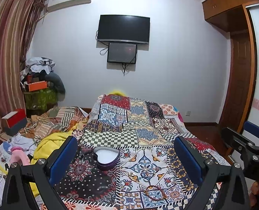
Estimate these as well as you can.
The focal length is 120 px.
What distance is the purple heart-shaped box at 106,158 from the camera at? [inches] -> about 14.8 in
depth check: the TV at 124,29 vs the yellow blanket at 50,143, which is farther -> the TV
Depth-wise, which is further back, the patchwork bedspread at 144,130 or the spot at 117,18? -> the spot at 117,18
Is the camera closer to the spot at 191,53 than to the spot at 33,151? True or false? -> false
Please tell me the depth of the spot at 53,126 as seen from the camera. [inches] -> about 31.3 in
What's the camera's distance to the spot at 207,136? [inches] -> about 63.5 in
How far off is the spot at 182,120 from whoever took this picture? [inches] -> about 38.8 in
